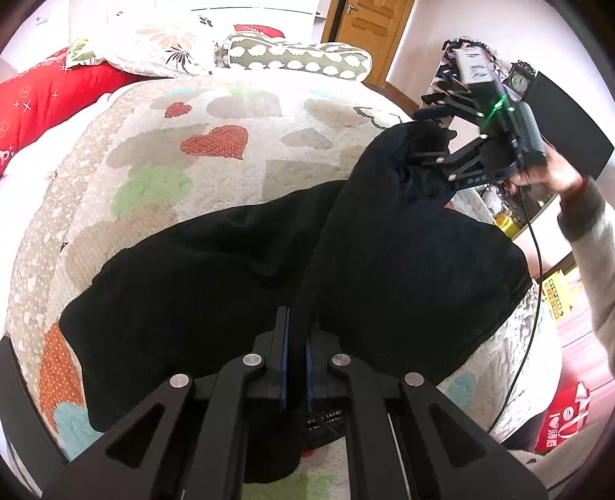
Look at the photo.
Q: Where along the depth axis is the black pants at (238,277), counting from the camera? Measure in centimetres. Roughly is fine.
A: Around 15 cm
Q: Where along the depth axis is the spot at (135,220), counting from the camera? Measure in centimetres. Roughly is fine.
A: Around 19 cm
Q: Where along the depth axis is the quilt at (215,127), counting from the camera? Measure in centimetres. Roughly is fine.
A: Around 29 cm
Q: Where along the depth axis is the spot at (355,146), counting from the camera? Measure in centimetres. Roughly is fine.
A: Around 31 cm
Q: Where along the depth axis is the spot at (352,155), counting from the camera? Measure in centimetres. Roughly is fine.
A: Around 30 cm
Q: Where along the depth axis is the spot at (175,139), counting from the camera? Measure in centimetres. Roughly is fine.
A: Around 27 cm
